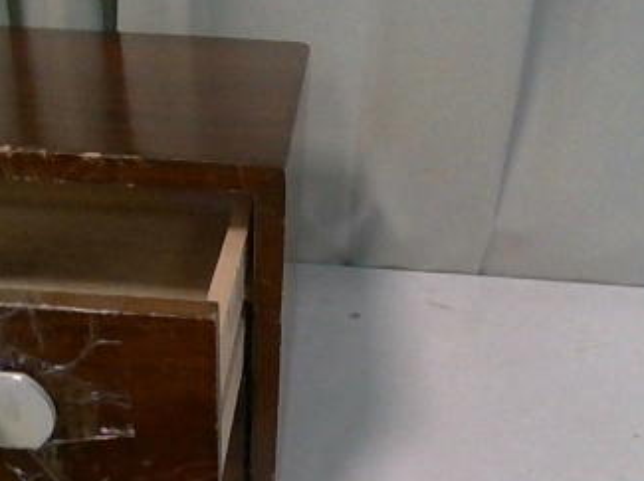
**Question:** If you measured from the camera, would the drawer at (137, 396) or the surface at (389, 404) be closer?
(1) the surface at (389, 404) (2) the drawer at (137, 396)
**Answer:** 2

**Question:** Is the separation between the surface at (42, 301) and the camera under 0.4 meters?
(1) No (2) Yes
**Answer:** 2

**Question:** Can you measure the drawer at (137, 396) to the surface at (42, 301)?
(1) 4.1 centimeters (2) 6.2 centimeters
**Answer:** 1

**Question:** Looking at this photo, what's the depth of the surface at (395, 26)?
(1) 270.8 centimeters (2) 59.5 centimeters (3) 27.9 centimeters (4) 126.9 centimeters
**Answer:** 2

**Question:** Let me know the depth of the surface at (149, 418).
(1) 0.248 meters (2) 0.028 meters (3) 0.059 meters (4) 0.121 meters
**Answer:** 1

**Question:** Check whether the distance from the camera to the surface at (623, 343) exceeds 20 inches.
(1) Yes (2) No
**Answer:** 1

